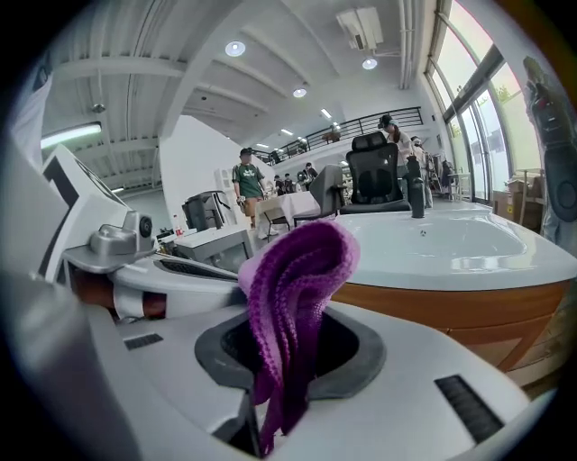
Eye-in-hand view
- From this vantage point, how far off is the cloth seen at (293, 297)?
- approximately 7.3 cm
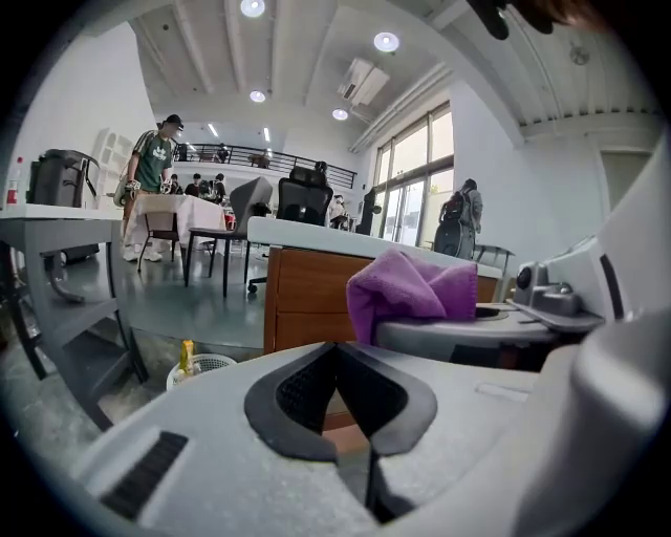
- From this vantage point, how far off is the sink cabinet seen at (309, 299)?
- approximately 18.1 cm
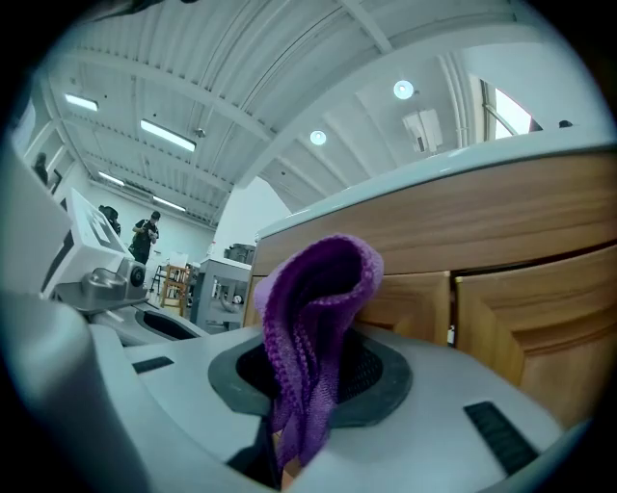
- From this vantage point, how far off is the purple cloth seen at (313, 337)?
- approximately 7.4 cm
